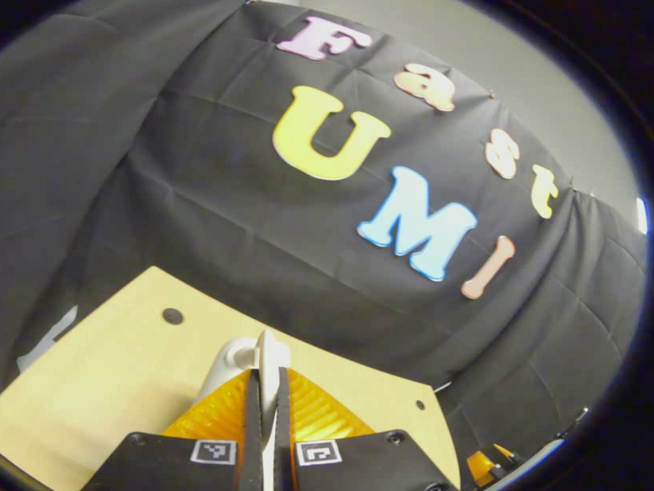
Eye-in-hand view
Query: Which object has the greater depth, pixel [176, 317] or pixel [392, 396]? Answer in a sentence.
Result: Between pixel [176, 317] and pixel [392, 396], the one lying at greater depth is pixel [392, 396].
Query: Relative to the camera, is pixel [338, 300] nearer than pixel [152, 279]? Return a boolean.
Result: False
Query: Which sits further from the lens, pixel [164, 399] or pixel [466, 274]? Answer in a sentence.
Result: Between pixel [466, 274] and pixel [164, 399], the object deeper in the scene is pixel [466, 274].
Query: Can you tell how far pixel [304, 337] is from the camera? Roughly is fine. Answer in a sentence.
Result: The estimated depth of pixel [304, 337] from the camera is 103 cm.
